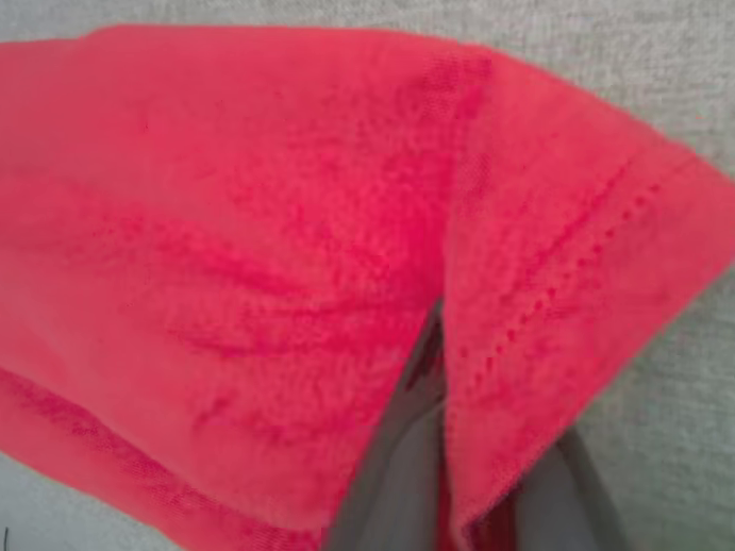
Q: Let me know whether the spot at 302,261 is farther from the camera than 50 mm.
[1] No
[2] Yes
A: [2]
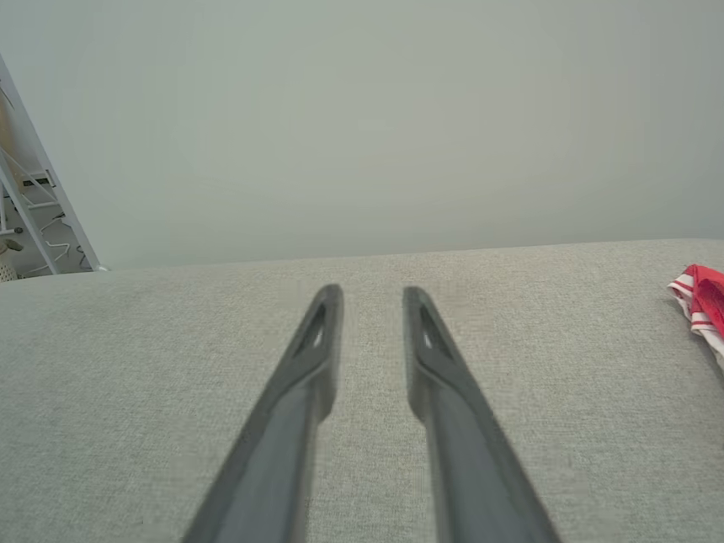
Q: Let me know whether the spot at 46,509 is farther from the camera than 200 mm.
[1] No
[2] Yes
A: [2]
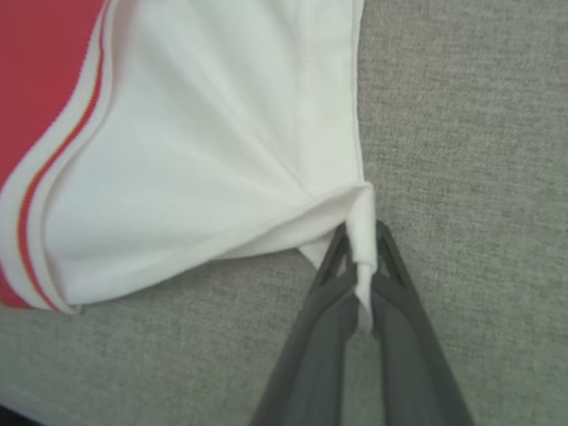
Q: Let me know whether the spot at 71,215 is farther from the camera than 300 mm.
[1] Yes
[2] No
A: [2]
